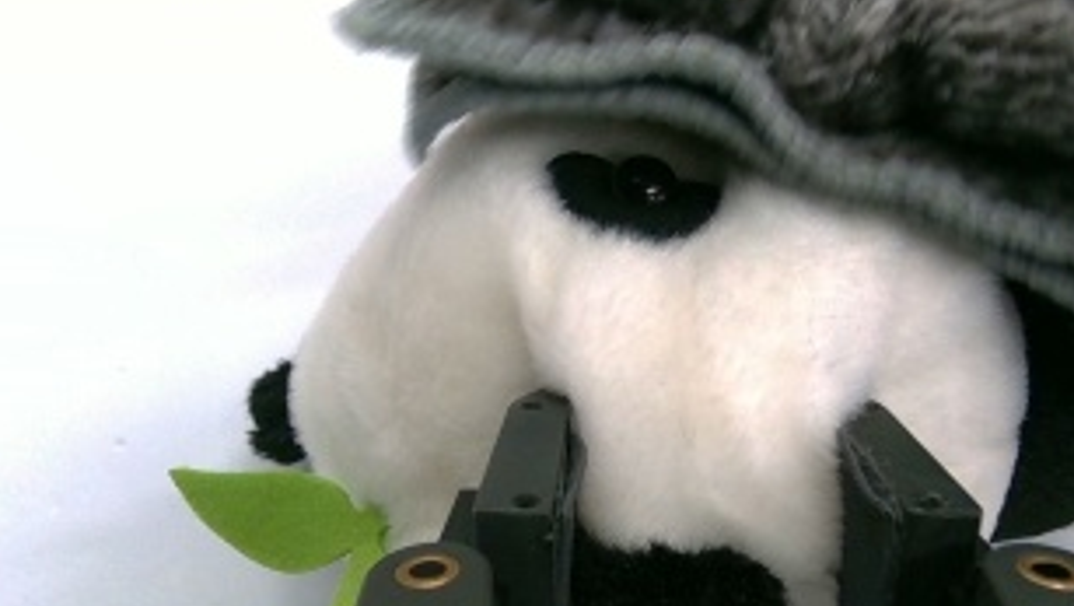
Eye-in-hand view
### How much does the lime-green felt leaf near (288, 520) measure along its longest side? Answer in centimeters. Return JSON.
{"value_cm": 2.8}

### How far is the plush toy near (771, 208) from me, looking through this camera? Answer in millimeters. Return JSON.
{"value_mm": 86}

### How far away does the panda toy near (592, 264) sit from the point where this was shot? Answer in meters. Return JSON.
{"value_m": 0.085}

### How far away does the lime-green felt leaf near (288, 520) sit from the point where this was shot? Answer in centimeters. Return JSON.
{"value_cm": 12.0}

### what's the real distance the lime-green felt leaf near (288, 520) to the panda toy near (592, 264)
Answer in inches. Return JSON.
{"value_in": 2.7}

